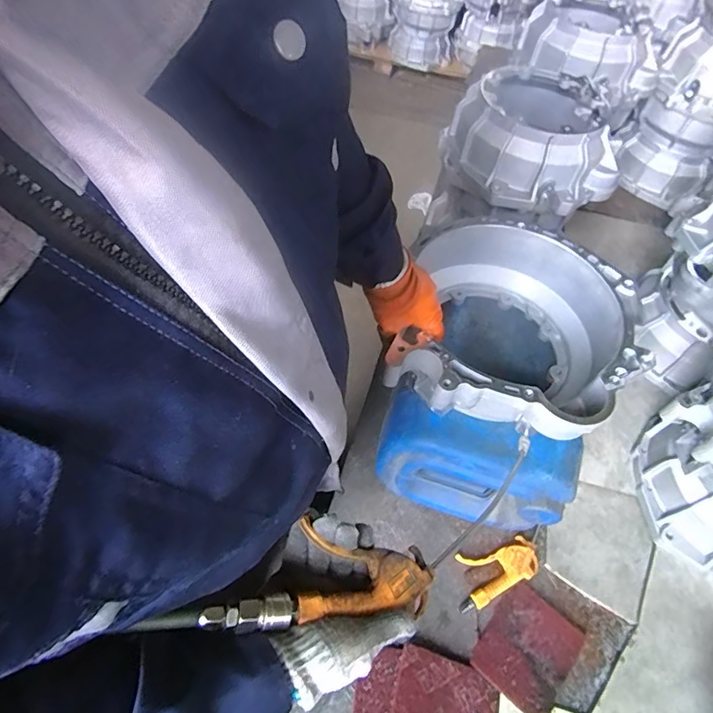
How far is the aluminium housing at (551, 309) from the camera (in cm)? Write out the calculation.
Edge pixels: (441, 301), (651, 357)
Actual size ≈ 31.6 cm
Size in the image = sqrt((651 - 441)^2 + (357 - 301)^2) = 217 px
Focal length ≈ 480 px
Depth = focal length * actual size / size in the image = 480 * 31.6 / 217 = 69.9 cm
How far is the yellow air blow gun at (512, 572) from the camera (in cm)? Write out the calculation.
Edge pixels: (460, 611), (533, 542)
Actual size ≈ 16.5 cm
Size in the image = sqrt((533 - 460)^2 + (611 - 542)^2) = 100 px
Depth = focal length * actual size / size in the image = 480 * 16.5 / 100 = 79.2 cm
